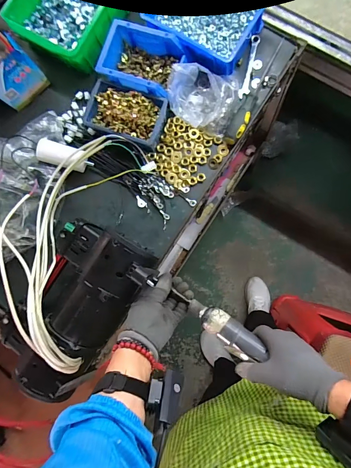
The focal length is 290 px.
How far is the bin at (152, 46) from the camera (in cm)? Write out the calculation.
Opposite edges: (109, 30), (186, 60)
Physical span across the line of sight ≈ 15.8 cm
Span in pixels = √((186 − 109)² + (60 − 30)²) = 83 px
Depth = focal length × physical span / span in pixels = 290 × 15.8 / 83 = 55.2 cm
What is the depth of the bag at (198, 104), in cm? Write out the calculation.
Opposite edges: (167, 82), (237, 106)
Physical span across the line of sight ≈ 13.9 cm
Span in pixels = √((237 − 167)² + (106 − 82)²) = 74 px
Depth = focal length × physical span / span in pixels = 290 × 13.9 / 74 = 54.5 cm
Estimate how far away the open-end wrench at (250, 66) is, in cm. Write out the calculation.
Opposite edges: (257, 34), (241, 98)
Physical span across the line of sight ≈ 13.2 cm
Span in pixels = √((257 − 241)² + (98 − 34)²) = 66 px
Depth = focal length × physical span / span in pixels = 290 × 13.2 / 66 = 58.0 cm
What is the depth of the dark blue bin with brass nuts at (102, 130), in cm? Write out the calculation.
Opposite edges: (88, 102), (163, 127)
Physical span across the line of sight ≈ 15.3 cm
Span in pixels = √((163 − 88)² + (127 − 102)²) = 79 px
Depth = focal length × physical span / span in pixels = 290 × 15.3 / 79 = 56.2 cm
